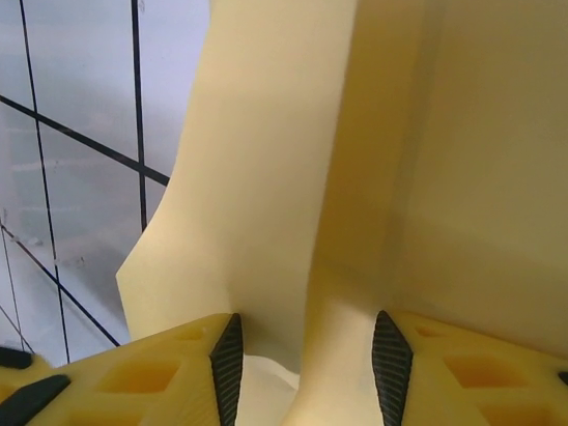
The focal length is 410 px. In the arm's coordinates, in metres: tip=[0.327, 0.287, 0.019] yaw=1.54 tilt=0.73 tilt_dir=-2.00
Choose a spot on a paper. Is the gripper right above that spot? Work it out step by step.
Paper: at (469, 136)
Spot straight below the gripper: (339, 313)
Gap right in the picture: about 0.030 m
Gap up in the picture: about 0.046 m
Picture right, in the arm's axes = (cos(yaw), sin(yaw)) = (cos(1.54), sin(1.54)) = (0.031, 1.000)
Picture up, in the arm's axes = (-sin(yaw), cos(yaw)) = (-1.000, 0.031)
Move = gap right * picture right + gap up * picture up = 0.030 * (0.031, 1.000) + 0.046 * (-1.000, 0.031) = (-0.045, 0.031) m
Target = tip + move = (0.327, 0.287) + (-0.045, 0.031) = (0.282, 0.318) m
Distance to move = sqrt((-0.045)^2 + 0.031^2) = 0.055 m
Lined up (within 0.02 m)? 0.055 >= 0.02, so no
